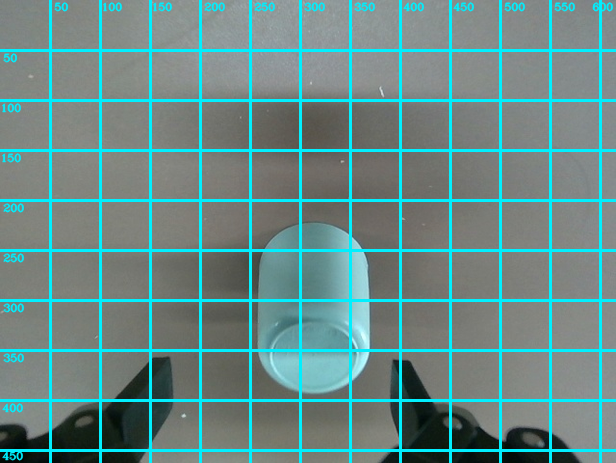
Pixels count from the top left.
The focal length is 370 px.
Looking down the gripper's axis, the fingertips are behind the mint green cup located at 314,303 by 1.6 cm.
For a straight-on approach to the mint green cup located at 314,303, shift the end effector 1.3 cm right and 2.5 cm up.
